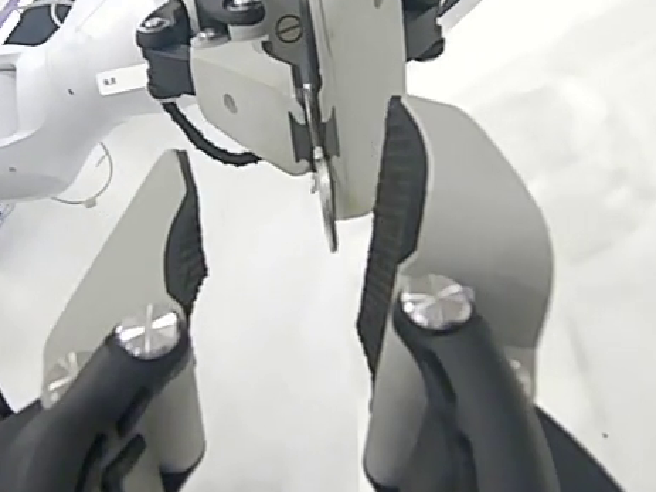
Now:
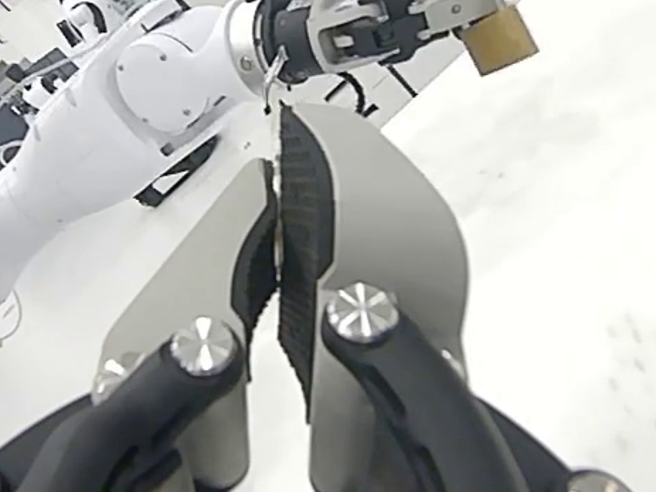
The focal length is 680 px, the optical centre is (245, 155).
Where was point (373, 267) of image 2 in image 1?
moved
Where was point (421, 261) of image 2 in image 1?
moved
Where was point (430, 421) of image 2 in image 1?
on the gripper
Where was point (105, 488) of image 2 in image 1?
on the gripper
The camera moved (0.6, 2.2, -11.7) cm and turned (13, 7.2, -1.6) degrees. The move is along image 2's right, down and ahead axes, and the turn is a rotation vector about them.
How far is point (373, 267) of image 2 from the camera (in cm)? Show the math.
Match in image 1: it moved, so can't triangulate
Estimated depth: about 9.7 cm
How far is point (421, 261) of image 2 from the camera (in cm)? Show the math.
Match in image 1: it moved, so can't triangulate
Estimated depth: about 9.7 cm
